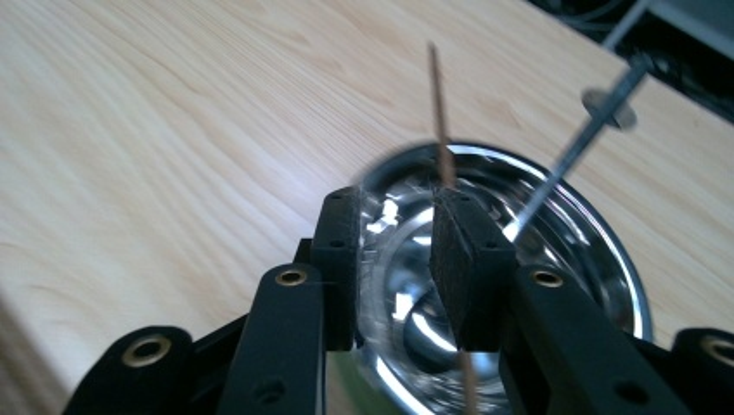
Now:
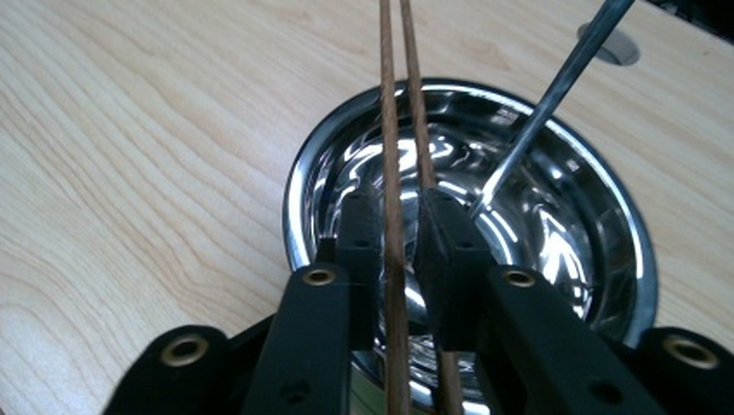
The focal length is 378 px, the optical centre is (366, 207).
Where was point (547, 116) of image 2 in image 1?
[558, 180]
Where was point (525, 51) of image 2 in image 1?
[535, 111]
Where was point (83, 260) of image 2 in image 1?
[130, 284]
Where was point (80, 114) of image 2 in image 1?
[130, 145]
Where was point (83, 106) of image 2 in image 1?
[134, 137]
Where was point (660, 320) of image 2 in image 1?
hidden
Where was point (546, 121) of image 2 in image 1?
[556, 184]
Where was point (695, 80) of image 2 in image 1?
[685, 148]
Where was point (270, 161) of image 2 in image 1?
[303, 201]
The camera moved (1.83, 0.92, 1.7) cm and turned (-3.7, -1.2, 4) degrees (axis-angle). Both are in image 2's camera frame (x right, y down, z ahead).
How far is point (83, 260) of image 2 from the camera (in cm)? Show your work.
Match in image 1: (130, 284)
Lens distortion: small
With the camera's turn undone = (130, 284) rotated by (3.7, 1.2, -4) degrees = (149, 274)
Parallax in x = 149 − 83 = 66 px
Pixels from centre = 149 − 366 = -217 px
Depth = (focal length × move right − pixels from centre × move ahead) / parallax = (378 × 1.83 − (-217) × 1.7) / 66 = (691.74 − (-368.9)) / 66 = 1060.64 / 66 = 16.1 cm
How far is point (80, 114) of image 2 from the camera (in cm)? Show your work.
Match in image 1: (130, 145)
Lens distortion: small
With the camera's turn undone = (130, 145) rotated by (3.7, 1.2, -4) degrees = (134, 137)
Parallax in x = 134 − 80 = 54 px
Pixels from centre = 134 − 366 = -232 px
Depth = (focal length × move right − pixels from centre × move ahead) / parallax = (378 × 1.83 − (-232) × 1.7) / 54 = (691.74 − (-394.4)) / 54 = 1086.14 / 54 = 20.1 cm
